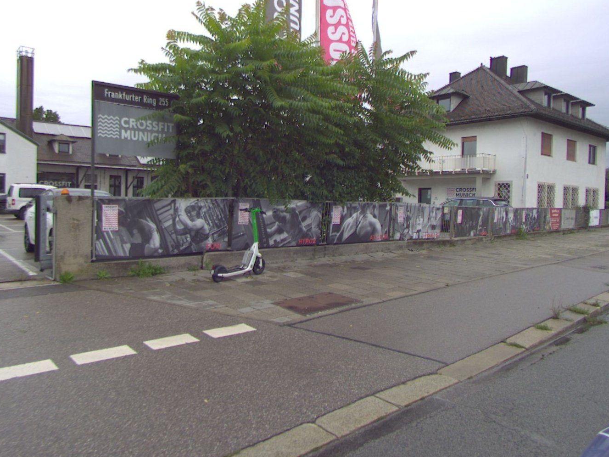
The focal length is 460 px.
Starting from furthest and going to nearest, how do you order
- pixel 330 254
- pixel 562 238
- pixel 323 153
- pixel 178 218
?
1. pixel 562 238
2. pixel 330 254
3. pixel 323 153
4. pixel 178 218

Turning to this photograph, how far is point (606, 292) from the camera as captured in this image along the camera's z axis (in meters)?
8.49

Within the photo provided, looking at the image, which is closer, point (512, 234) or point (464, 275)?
point (464, 275)

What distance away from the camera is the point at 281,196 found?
9.65 metres

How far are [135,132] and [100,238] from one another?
1839 millimetres

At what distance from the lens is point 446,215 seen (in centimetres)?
1429

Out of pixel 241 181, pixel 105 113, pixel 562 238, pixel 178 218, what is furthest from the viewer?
pixel 562 238

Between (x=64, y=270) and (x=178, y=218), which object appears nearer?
(x=64, y=270)

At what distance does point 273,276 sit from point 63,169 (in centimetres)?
4040

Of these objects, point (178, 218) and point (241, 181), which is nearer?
point (178, 218)

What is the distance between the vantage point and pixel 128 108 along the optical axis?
728 centimetres

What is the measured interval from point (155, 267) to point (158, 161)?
6.41 feet

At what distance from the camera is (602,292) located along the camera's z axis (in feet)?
27.9

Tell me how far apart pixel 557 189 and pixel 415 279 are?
27.1m

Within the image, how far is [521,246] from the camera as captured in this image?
15.2m

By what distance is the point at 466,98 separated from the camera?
107 feet

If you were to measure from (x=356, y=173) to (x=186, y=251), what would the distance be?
15.4 feet

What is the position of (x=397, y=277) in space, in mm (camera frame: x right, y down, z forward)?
(1664, 843, 8605)

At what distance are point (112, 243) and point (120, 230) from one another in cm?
24

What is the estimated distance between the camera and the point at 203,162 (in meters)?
8.06

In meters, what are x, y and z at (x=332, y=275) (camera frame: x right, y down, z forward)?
(0.48, 0.80, 8.24)

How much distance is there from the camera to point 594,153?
119ft

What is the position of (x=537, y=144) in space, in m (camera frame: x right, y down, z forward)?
(13.84, -4.86, 29.09)
